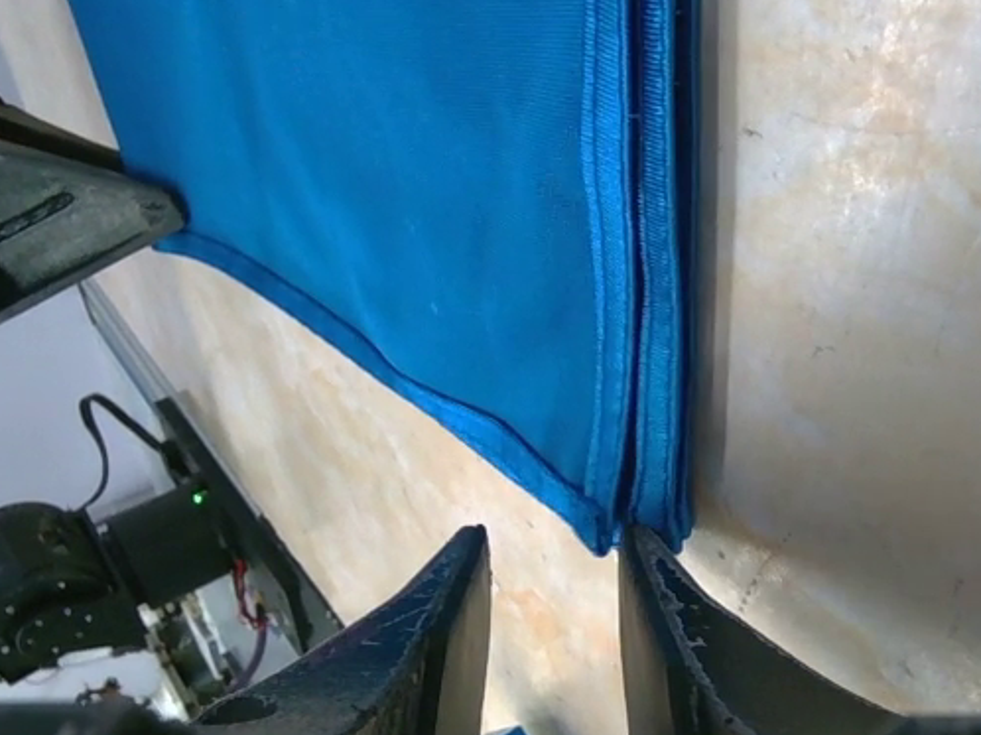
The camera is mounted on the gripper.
Question: Is the cloth at (406, 107) leftward or rightward of the gripper?
Answer: left

Question: From the camera, how far is the cloth at (406, 107) in cm? Just the number.
Answer: 16.2

